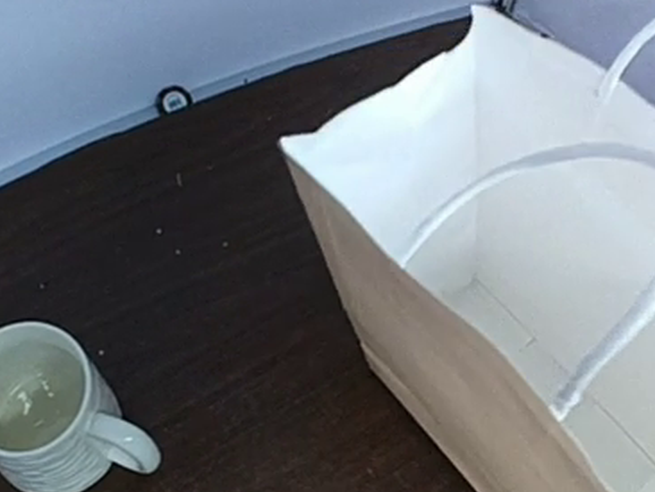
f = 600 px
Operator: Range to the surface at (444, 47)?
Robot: 0.739 meters.
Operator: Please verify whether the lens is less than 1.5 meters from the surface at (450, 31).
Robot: Yes.
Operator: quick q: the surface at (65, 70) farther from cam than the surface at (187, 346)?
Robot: Yes.
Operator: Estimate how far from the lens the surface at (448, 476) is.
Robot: 0.413 meters.
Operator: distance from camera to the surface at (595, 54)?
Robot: 0.805 meters.
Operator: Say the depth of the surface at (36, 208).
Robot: 0.508 meters.
